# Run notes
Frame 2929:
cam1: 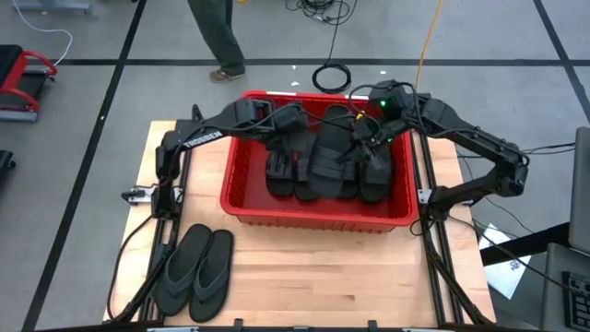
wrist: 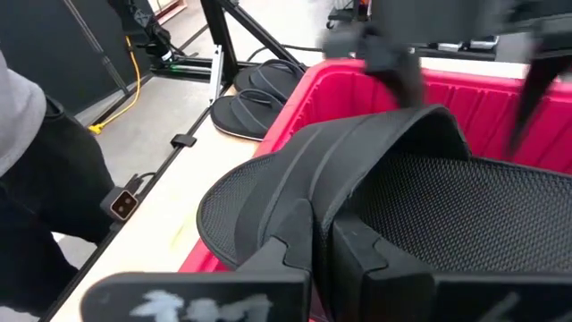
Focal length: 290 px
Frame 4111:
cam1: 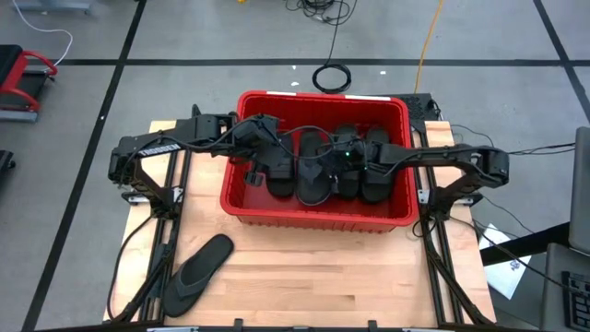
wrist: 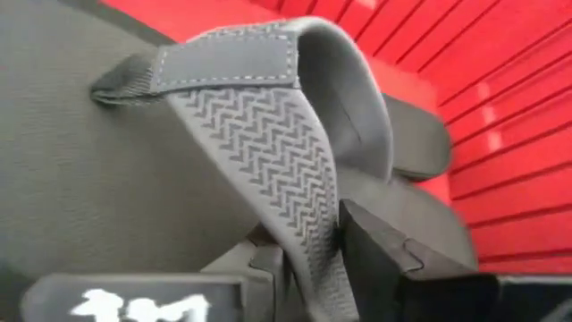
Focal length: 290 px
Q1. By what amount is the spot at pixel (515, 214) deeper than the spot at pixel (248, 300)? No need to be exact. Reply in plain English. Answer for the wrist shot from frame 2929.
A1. Just about 98mm.

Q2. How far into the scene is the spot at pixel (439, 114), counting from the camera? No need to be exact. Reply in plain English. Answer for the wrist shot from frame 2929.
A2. I'd estimate 133mm.

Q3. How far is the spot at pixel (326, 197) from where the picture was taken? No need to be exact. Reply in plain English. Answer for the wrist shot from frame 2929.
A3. Depth: 93mm.

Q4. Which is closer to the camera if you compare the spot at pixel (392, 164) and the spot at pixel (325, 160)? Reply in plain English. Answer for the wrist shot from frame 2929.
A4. Going with the spot at pixel (325, 160).

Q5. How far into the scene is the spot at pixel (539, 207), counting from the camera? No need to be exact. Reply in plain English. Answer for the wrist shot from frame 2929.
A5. The camera is 131mm from the spot at pixel (539, 207).

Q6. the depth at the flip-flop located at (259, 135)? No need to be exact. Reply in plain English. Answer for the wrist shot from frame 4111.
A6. Somewhere near 79mm.

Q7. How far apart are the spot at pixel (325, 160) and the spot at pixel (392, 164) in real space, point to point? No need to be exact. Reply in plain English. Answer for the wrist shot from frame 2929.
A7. About 68mm, straight-line.

